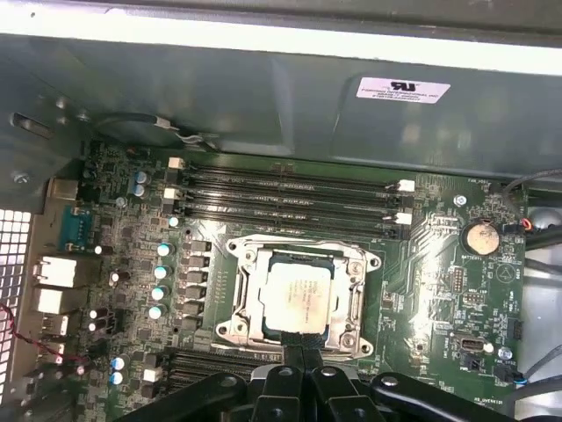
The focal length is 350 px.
In this photo, of the surface at (x=414, y=76) and the surface at (x=545, y=27), the one closer to the camera is the surface at (x=545, y=27).
The surface at (x=69, y=354) lies at roughly 228 mm from the camera.
Along the camera's viewing axis, the surface at (x=43, y=236) is 218 mm out.
